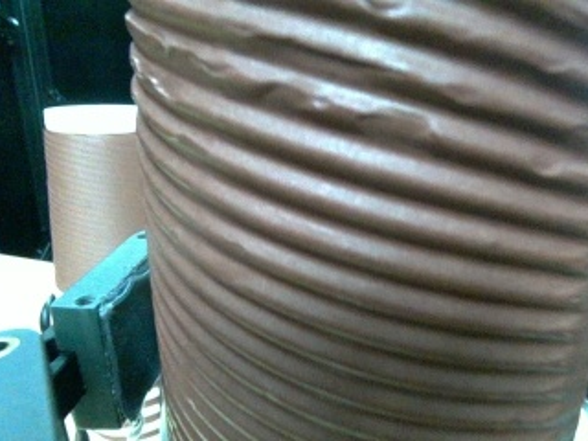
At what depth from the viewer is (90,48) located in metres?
1.30

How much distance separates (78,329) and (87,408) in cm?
1.5

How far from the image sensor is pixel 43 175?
1394mm

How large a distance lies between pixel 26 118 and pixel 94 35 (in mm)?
344

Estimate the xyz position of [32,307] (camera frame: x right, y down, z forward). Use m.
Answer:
(-0.313, 0.105, 0.497)

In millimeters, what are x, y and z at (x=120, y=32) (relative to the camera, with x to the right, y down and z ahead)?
(-538, -587, 1272)

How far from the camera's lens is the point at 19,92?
130.4cm

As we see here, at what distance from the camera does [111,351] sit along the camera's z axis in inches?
2.72

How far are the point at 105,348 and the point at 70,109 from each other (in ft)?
0.73

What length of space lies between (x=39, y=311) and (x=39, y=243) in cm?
115.3

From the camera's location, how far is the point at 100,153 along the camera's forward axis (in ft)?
0.71

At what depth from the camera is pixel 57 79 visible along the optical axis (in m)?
1.35

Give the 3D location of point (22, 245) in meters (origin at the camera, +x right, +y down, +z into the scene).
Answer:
(-0.925, 0.085, 1.421)

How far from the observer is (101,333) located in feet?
0.22

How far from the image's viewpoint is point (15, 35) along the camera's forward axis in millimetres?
1228

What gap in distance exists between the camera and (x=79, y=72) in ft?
4.37
